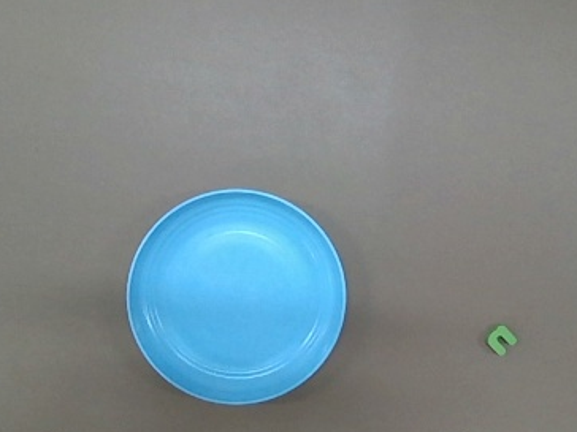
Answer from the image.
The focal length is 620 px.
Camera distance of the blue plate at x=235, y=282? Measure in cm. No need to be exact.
about 57cm
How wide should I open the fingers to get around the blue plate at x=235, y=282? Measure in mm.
about 198mm
